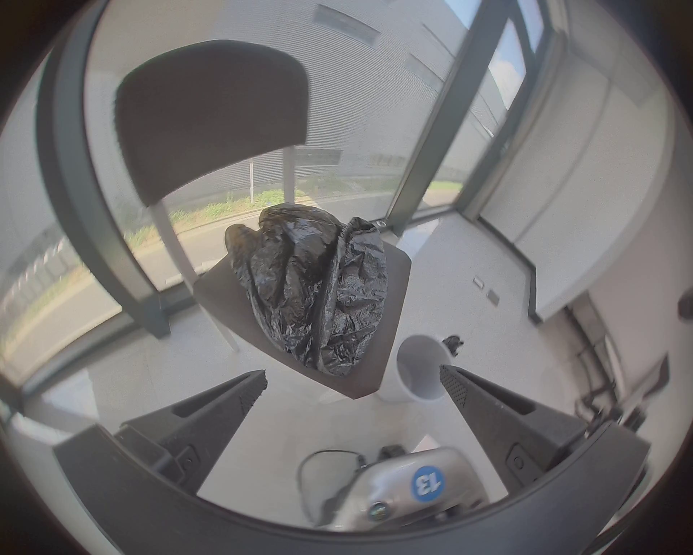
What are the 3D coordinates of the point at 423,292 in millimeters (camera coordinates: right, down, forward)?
(446, 81, 1042)

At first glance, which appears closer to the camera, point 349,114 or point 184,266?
point 184,266

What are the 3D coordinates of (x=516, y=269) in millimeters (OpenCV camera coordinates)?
(1962, -103, 1691)

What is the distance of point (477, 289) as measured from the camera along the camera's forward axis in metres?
1.22

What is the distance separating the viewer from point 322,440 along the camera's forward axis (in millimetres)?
495

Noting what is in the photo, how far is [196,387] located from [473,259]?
2021mm

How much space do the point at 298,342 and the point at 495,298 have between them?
1570 mm

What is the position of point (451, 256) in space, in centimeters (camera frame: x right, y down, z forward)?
(84.9, -18.1, 138.9)

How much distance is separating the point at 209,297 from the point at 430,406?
2.829 feet

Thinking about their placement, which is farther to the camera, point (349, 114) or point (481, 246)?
point (481, 246)

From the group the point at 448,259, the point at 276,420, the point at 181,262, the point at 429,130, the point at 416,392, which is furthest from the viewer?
the point at 448,259

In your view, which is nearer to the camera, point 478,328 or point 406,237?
point 478,328

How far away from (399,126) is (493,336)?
134.1 cm

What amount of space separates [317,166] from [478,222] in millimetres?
2481

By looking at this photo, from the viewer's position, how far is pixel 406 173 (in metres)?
1.07

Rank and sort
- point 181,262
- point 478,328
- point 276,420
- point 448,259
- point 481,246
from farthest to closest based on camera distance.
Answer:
1. point 481,246
2. point 448,259
3. point 478,328
4. point 276,420
5. point 181,262

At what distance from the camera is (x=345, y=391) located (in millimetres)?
256

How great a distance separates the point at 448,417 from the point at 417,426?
16.5 centimetres

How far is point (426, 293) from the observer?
3.417 feet

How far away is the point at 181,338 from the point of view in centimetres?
55.5

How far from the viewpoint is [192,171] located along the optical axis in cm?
18.7

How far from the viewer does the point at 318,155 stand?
671mm

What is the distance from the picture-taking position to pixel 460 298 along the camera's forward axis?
1.10m
